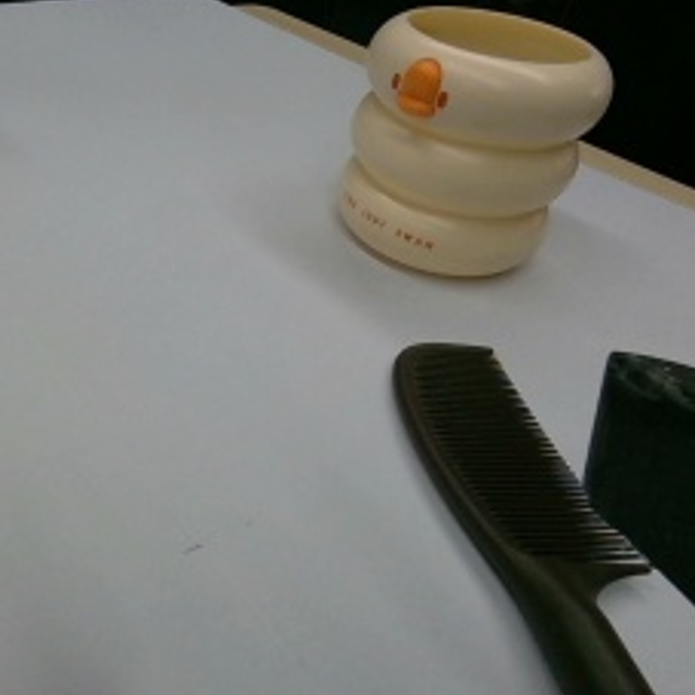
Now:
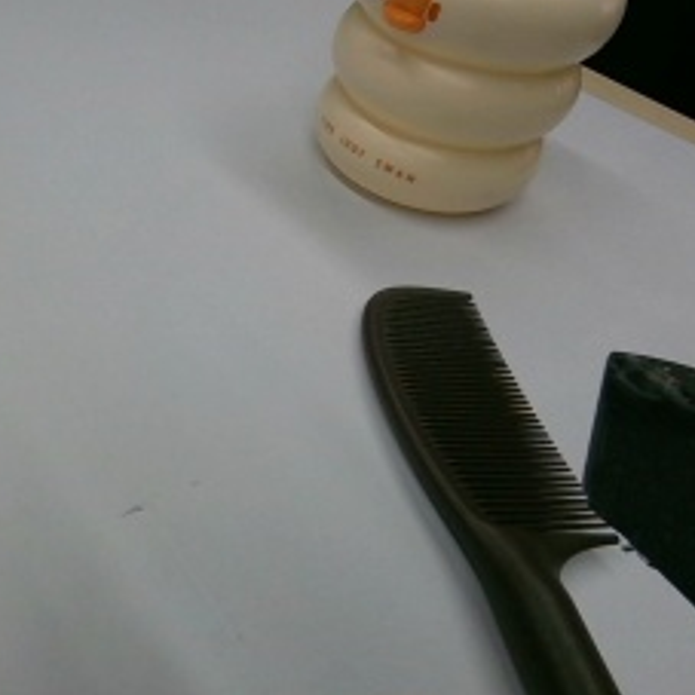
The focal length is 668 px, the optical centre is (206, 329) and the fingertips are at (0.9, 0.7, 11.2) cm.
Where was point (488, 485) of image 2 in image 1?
[523, 520]
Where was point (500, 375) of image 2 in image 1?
[525, 420]
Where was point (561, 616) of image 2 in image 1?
[599, 636]
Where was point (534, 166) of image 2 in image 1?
[541, 232]
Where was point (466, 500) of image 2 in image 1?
[503, 534]
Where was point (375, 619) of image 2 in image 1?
[424, 644]
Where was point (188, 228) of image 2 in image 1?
[225, 294]
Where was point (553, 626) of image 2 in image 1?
[592, 645]
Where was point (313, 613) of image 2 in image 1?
[367, 640]
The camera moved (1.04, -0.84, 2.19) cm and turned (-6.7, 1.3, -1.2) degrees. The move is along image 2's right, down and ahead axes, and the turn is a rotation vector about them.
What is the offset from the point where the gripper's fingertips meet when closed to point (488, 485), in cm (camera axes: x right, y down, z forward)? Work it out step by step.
Match in image 1: (523, 520)
Lens distortion: small
Corrected for the turn = (523, 520) rotated by (6.7, -1.3, 1.2) degrees = (494, 443)
Parallax in y = 443 - 485 = -42 px
Pixels from centre = 443 - 329 = 114 px
Depth = (focal length * move down - pixels from centre * move ahead) / parallax = (668 * (-0.84) - 114 * 2.19) / (-42) = (-561.12 - 249.66) / (-42) = -810.78 / (-42) = 19.3 cm
Right of the camera = (x - centre x) * depth / focal length = (488 - 206) * 19.3 / 668 = 8.1 cm
Down from the camera = (y - centre y) * depth / focal length = (485 - 329) * 19.3 / 668 = 4.5 cm
From the fingertips = (right, down, depth) - fingertips = (8.1, 4.5, 19.3) - (0.9, 0.7, 11.2) = (7.2, 3.8, 8.1) cm
Is that point where the fingertips would close? no
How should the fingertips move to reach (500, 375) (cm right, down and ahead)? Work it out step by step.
Match in image 1: (525, 420)
Lens distortion: small
Corrected for the turn = (525, 420) rotated by (6.7, -1.3, 1.2) degrees = (503, 347)
Parallax in y = 347 - 375 = -28 px
Pixels from centre = 347 - 329 = 18 px
Depth = (focal length * move down - pixels from centre * move ahead) / parallax = (668 * (-0.84) - 18 * 2.19) / (-28) = (-561.12 - 39.42) / (-28) = -600.54 / (-28) = 21.4 cm
Right of the camera = (x - centre x) * depth / focal length = (500 - 206) * 21.4 / 668 = 9.4 cm
Down from the camera = (y - centre y) * depth / focal length = (375 - 329) * 21.4 / 668 = 1.5 cm
From the fingertips = (right, down, depth) - fingertips = (9.4, 1.5, 21.4) - (0.9, 0.7, 11.2) = (8.5, 0.8, 10.2) cm
Is that point where the fingertips would close? no
